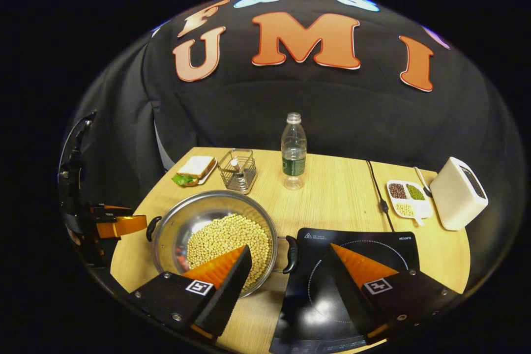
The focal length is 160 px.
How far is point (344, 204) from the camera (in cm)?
39.5
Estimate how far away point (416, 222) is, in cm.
32.1
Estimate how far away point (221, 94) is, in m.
0.526
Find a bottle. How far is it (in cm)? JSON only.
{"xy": [294, 138], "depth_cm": 33.9}
